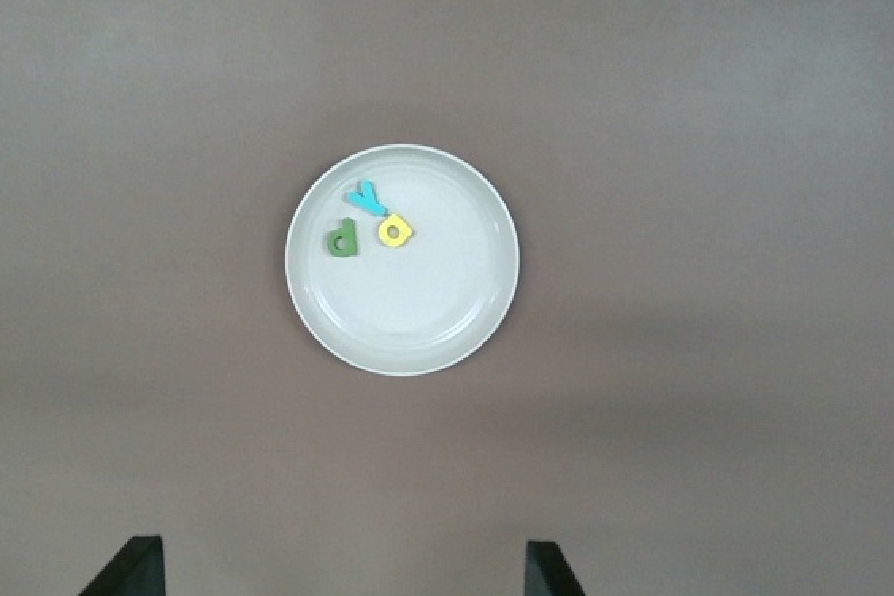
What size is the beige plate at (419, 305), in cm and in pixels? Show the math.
True size ≈ 19.9 cm
Edge pixels: (319, 343), (484, 178)
Size in pixels = √((484 − 319)² + (343 − 178)²) = 233 px
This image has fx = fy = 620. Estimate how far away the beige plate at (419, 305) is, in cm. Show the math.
Depth = focal length × true size ÷ size in pixels = 620 × 19.9 ÷ 233 = 53.0 cm
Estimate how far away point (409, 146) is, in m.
0.494
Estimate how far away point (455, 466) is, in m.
0.597
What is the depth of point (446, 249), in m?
0.537
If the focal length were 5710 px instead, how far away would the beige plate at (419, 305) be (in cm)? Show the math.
Depth = focal length × true size ÷ size in pixels = 5710 × 19.9 ÷ 233 = 487.7 cm
